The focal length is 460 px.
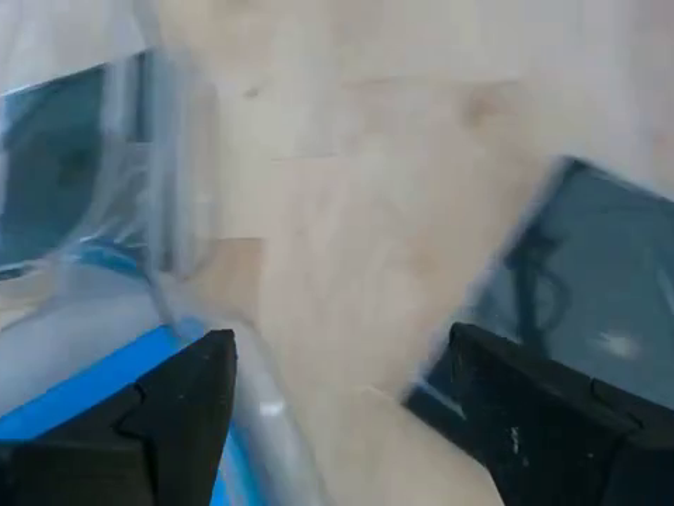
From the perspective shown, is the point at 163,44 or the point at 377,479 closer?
the point at 377,479

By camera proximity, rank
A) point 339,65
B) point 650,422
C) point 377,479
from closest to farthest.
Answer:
point 650,422 → point 377,479 → point 339,65

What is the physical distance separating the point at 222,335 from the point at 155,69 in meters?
0.267

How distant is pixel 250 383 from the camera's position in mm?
235

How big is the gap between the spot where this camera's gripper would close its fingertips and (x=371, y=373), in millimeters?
121

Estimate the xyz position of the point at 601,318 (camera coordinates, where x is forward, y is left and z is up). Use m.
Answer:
(0.207, -0.115, -0.029)

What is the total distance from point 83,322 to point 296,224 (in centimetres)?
14.7

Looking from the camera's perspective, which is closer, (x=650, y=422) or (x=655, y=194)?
(x=650, y=422)

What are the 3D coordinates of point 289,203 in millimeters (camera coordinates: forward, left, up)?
(254, 27, 28)

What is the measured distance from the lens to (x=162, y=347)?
0.248 m

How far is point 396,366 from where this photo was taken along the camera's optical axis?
222 mm

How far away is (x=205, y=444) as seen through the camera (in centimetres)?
8.0

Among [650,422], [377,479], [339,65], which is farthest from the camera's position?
[339,65]

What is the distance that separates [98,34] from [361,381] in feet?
1.012

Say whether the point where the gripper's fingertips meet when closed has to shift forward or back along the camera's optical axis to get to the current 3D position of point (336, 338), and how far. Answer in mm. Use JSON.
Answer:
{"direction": "forward", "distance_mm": 122}

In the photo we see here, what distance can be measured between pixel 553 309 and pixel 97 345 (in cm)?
24.7

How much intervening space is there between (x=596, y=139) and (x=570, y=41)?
0.056m

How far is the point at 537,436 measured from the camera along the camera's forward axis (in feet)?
0.252

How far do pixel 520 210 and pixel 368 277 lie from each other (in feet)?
0.261

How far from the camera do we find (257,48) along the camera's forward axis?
0.286m

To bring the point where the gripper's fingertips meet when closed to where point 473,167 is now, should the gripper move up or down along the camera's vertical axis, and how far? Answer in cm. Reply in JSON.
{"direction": "up", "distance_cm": 6.3}

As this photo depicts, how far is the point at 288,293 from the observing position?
9.53 inches

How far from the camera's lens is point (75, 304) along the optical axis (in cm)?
27.0

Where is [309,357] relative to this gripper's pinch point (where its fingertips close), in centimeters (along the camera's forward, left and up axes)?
(12.2, 1.5, -3.3)

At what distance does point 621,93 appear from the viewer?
0.755ft

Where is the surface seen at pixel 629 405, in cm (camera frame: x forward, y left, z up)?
(7.0, -4.3, -2.2)

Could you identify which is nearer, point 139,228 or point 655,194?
point 655,194
